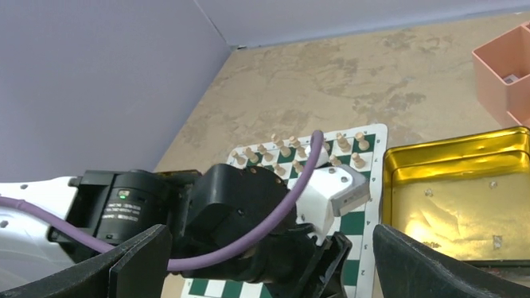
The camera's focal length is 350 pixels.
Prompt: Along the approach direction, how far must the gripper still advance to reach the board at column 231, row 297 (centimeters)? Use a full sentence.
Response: Along where the gripper points, the separation between its tips and the board at column 231, row 297 is 13.6 centimeters.

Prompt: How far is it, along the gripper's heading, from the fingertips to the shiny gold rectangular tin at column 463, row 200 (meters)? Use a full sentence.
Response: In the gripper's forward direction, the gap from the tips to the shiny gold rectangular tin at column 463, row 200 measures 0.189 meters.

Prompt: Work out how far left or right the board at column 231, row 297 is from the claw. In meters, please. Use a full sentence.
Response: The off-center distance of the board at column 231, row 297 from the gripper centerline is 0.066 meters to the left.

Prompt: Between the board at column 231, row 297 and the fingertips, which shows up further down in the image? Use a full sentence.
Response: In the image, the board at column 231, row 297 appears further down.

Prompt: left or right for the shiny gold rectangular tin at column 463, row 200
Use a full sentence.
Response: Relative to the gripper, the shiny gold rectangular tin at column 463, row 200 is on the right.

